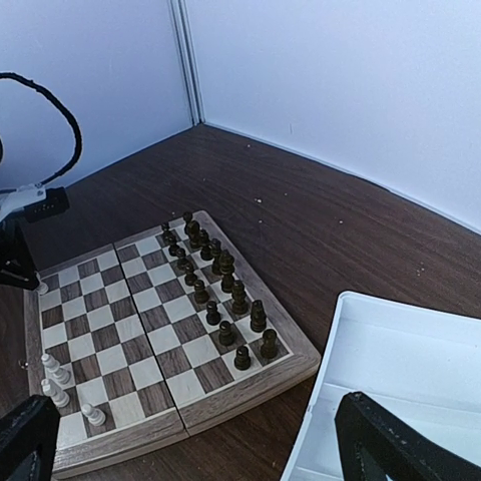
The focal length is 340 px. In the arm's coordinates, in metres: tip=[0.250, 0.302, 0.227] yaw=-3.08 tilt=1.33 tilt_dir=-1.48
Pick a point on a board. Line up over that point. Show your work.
Board: at (119, 316)
Where the gripper would land: below the image
Offset right in the image ≈ -0.115 m
Offset up in the image ≈ 0.203 m
Image right, in the arm's axes = (cos(yaw), sin(yaw)) = (cos(-3.08), sin(-3.08)) = (-0.998, -0.062)
Image up, in the arm's axes = (-sin(yaw), cos(yaw)) = (0.062, -0.998)
Move = offset right · image right + offset up · image up = -0.115 · (-0.998, -0.062) + 0.203 · (0.062, -0.998) = (0.127, -0.195) m
Goal = tip + move = (0.250, 0.302) + (0.127, -0.195) = (0.377, 0.107) m
Length of the move = √(0.127² + (-0.195)²) = 0.233 m
Lined up already (within 0.02 m)? 0.233 ≥ 0.02, so no
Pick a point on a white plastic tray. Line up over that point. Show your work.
White plastic tray: at (433, 366)
Where the gripper would land: below the image
Offset right in the image ≈ 0.216 m
Offset up in the image ≈ 0.095 m
Image right, in the arm's axes = (cos(yaw), sin(yaw)) = (cos(-3.08), sin(-3.08)) = (-0.998, -0.062)
Image up, in the arm's axes = (-sin(yaw), cos(yaw)) = (0.062, -0.998)
Move = offset right · image right + offset up · image up = 0.216 · (-0.998, -0.062) + 0.095 · (0.062, -0.998) = (-0.210, -0.108) m
Goal = tip + move = (0.250, 0.302) + (-0.210, -0.108) = (0.040, 0.194) m
Length of the move = √((-0.210)² + (-0.108)²) = 0.236 m
Lined up already (within 0.02 m)? 0.236 ≥ 0.02, so no
